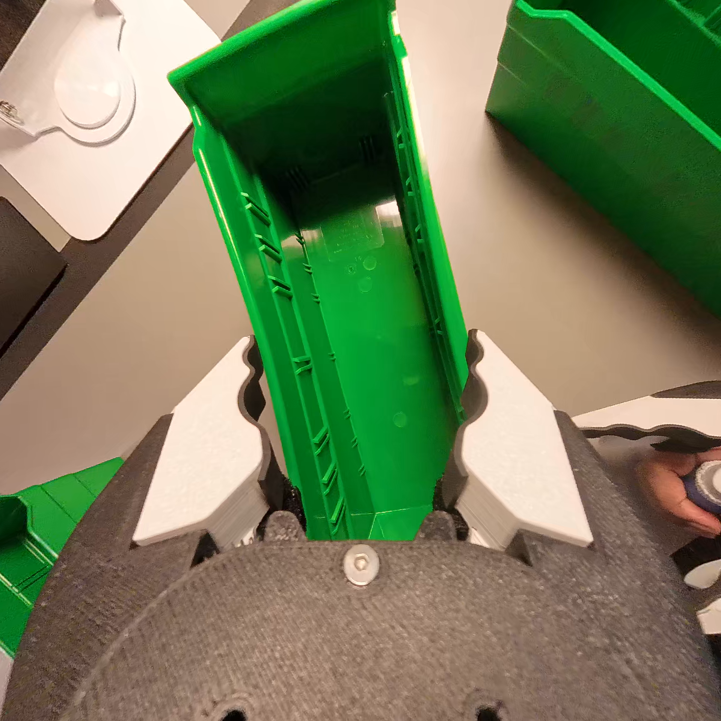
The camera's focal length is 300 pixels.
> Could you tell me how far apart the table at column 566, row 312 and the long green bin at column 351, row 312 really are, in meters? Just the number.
0.188
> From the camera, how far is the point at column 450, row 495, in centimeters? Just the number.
7.4
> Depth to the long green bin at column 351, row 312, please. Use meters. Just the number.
0.232
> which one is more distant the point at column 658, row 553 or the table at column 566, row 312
table at column 566, row 312
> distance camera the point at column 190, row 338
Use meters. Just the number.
0.301
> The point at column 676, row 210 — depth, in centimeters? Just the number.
19.7
